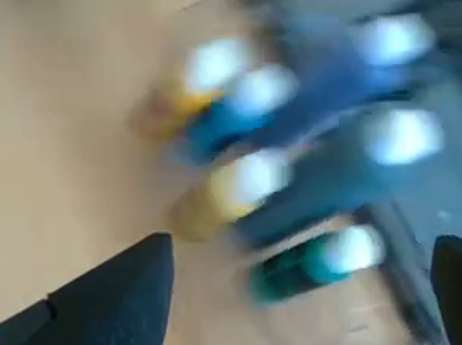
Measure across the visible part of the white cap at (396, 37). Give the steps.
Physical span: about 3.1 cm
Edge pixels: (396, 16), (396, 64)
Span in pixels = 64 - 16 = 48 px
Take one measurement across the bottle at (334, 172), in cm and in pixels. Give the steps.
Physical span: about 5.1 cm
Edge pixels: (317, 143), (356, 208)
Span in pixels = sqrt((356 - 317)^2 + (208 - 143)^2) = 76 px
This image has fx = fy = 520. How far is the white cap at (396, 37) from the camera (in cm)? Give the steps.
Depth = focal length * physical span / span in pixels = 520 * 3.1 / 48 = 33.6 cm
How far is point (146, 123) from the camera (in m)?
0.38
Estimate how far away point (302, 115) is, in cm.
39.9
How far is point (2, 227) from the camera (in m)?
0.30
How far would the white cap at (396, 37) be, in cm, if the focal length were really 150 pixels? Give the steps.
Depth = focal length * physical span / span in pixels = 150 * 3.1 / 48 = 9.7 cm
